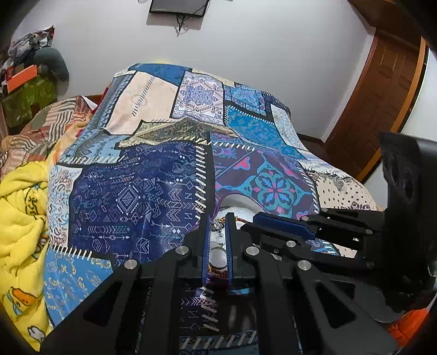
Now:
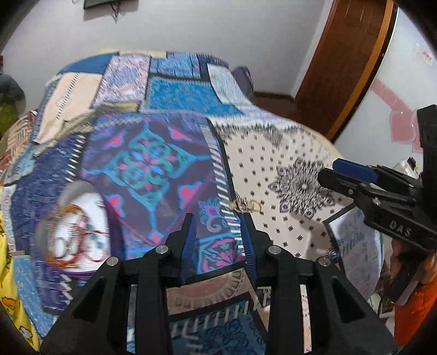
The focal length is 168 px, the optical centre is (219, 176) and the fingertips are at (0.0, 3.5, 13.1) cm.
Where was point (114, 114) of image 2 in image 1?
[222, 135]
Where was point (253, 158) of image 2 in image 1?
[329, 198]
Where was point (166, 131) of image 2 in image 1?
[280, 166]
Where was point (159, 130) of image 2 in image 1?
[275, 165]
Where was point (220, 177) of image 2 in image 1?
[316, 209]
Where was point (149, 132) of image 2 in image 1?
[269, 164]
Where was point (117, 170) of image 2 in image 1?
[252, 191]
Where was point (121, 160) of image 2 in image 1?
[254, 183]
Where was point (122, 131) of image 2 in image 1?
[246, 156]
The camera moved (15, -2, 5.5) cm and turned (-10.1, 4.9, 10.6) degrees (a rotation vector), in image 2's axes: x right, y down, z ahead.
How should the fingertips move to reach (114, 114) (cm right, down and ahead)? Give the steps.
Match in image 1: (222, 135)
Lens distortion: too large to triangulate
Depth ≈ 23.8 cm
Right of the camera ≈ -18.2 cm
Down from the camera ≈ -10.7 cm
From the fingertips = (right, down, depth) − fingertips = (-18.2, -10.7, 23.8) − (0.0, 3.5, 13.1) = (-18.2, -14.2, 10.7) cm
Between the fingers? no
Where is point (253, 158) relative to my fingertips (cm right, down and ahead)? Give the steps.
Match in image 1: (329, 198)
Lens distortion: too large to triangulate
Depth ≈ 25.1 cm
Right of the camera = (x − centre x) × depth ÷ focal length = (253 − 219) × 25.1 ÷ 168 = 5.1 cm
Down from the camera = (y − centre y) × depth ÷ focal length = (158 − 176) × 25.1 ÷ 168 = -2.7 cm
From the fingertips = (right, down, depth) − fingertips = (5.1, -2.7, 25.1) − (0.0, 3.5, 13.1) = (5.1, -6.2, 12.0) cm
Between the fingers? no
